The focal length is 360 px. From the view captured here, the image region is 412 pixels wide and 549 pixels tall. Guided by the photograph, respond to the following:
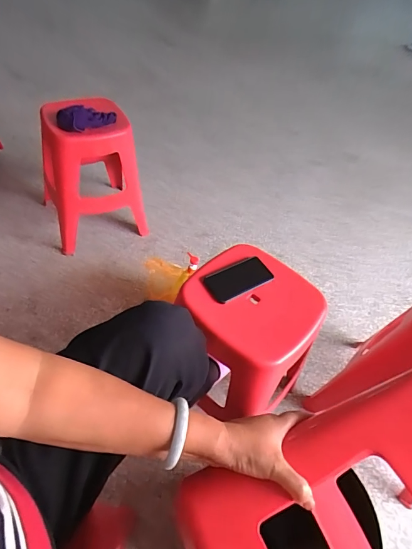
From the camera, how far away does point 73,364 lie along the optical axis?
375 millimetres

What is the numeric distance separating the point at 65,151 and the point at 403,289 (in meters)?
1.405

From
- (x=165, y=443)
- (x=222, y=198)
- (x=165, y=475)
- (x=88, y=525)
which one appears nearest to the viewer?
(x=165, y=443)

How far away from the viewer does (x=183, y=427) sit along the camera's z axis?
395 mm

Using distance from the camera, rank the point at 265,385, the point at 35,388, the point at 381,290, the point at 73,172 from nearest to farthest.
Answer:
the point at 35,388
the point at 265,385
the point at 73,172
the point at 381,290

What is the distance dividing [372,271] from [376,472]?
788mm

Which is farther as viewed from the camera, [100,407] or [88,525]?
[88,525]

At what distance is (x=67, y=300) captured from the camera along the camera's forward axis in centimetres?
129.4

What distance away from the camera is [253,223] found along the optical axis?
66.30 inches

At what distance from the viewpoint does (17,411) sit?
0.322 meters

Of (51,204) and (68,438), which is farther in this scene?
(51,204)

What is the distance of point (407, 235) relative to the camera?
5.767 ft

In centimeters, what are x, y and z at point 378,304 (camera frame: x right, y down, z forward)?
(67.1, 11.7, 145.9)

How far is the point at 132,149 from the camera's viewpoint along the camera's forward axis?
1.264 metres

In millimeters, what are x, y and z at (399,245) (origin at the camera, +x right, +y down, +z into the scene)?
(876, -135, 1701)

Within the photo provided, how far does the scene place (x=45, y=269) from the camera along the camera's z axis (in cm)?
137.4

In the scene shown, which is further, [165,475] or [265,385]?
[165,475]

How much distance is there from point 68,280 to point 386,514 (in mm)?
1229

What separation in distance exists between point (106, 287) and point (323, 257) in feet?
3.021

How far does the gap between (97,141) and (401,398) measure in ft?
3.654

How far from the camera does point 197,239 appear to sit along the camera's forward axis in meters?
1.596

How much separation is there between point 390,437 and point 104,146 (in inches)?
44.22

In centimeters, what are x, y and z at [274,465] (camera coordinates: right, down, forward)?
(7.5, 21.0, 40.8)
